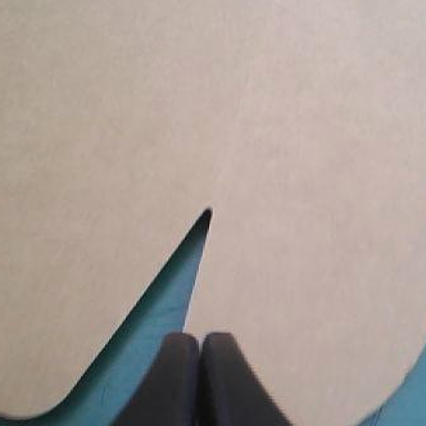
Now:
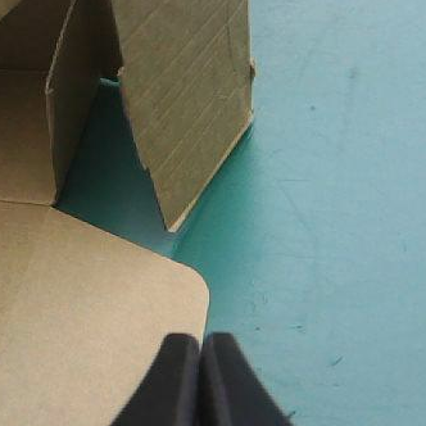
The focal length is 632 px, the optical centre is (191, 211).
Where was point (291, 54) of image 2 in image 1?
out of view
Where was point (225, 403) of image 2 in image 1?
on the gripper
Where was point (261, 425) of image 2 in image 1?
on the gripper
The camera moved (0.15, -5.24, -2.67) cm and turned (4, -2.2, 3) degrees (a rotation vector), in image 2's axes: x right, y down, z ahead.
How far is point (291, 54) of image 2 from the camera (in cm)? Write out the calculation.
Match in image 1: out of view, so can't triangulate
Depth by eye ≈ 40.4 cm
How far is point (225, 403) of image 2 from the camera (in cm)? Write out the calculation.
Match in image 1: it moves with the camera, so can't triangulate
Depth by eye ≈ 9.2 cm
